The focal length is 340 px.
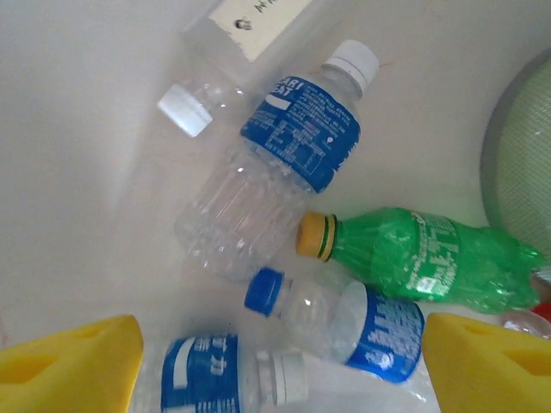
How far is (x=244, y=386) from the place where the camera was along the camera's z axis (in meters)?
0.202

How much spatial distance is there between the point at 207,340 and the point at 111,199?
0.390ft

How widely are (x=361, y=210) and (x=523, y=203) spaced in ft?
0.358

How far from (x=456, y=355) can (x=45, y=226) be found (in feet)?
0.850

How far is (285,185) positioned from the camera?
0.204m

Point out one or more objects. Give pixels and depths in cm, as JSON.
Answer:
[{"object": "larger blue-label bottle", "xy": [275, 172], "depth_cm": 19.8}, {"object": "green yellow-capped bottle", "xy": [422, 258], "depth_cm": 20.5}, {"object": "blue-capped bottle", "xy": [343, 318], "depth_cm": 21.4}, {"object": "white-capped blue-label bottle", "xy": [214, 379], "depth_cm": 19.8}]

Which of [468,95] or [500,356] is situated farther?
[468,95]

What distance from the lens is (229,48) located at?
7.33 inches

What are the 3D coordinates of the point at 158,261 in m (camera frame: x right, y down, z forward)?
(-0.085, 0.041, 0.246)

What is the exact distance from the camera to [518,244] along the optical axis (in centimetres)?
22.7

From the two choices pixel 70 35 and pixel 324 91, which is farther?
pixel 70 35

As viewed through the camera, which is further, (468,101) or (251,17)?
(468,101)

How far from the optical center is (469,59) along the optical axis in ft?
0.853

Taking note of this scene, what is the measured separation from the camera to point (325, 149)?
19.2 centimetres

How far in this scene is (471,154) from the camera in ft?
0.873

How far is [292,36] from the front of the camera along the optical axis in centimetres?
20.5

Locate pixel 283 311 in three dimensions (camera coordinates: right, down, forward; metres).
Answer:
(0.005, 0.071, 0.228)
